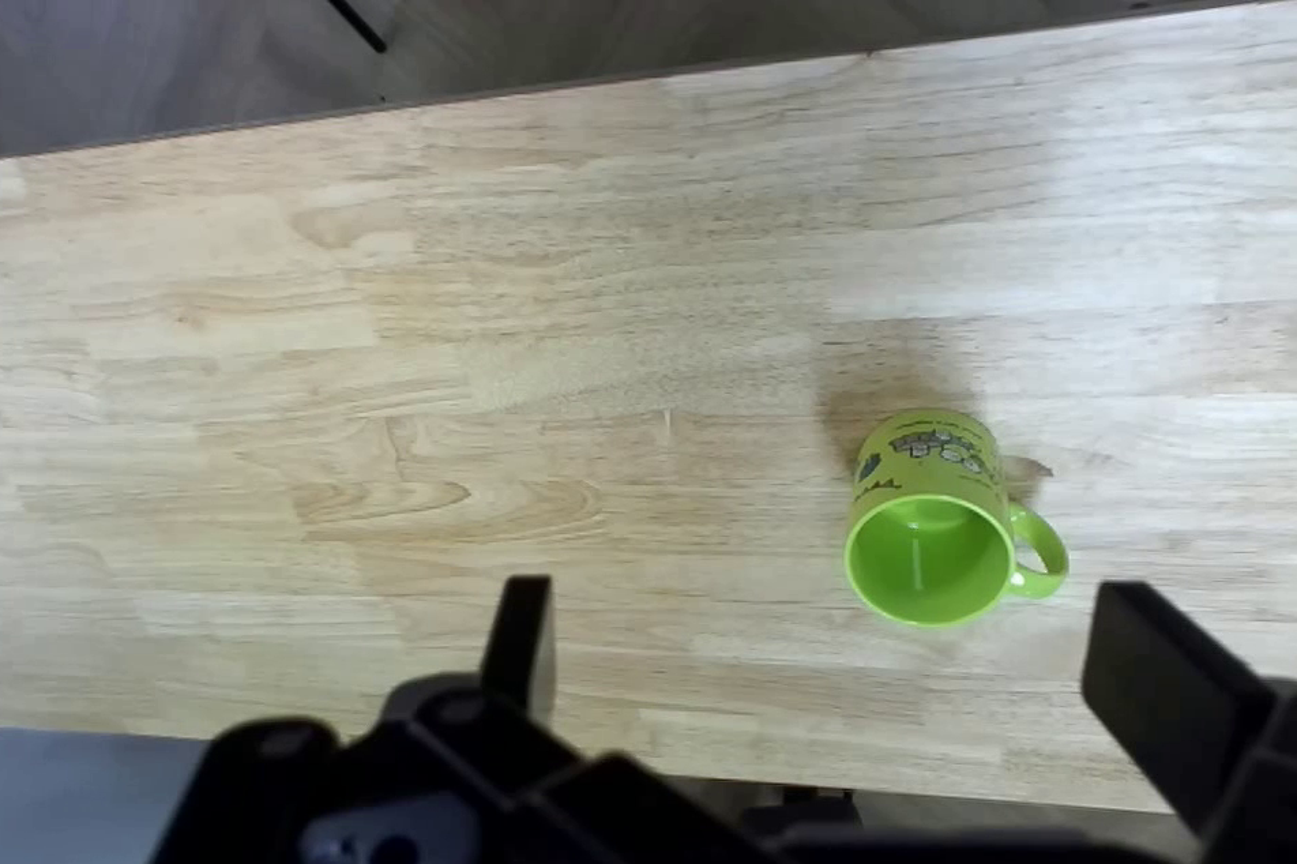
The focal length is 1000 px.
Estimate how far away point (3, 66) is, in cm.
161.2
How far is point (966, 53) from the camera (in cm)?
47.4
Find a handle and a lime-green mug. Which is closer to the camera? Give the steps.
Handle: pixel (1037, 583), depth ≈ 53.1 cm
Lime-green mug: pixel (935, 522), depth ≈ 59.9 cm
Compare the depths: 53.1 < 59.9
Closer: handle
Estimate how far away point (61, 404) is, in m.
0.734
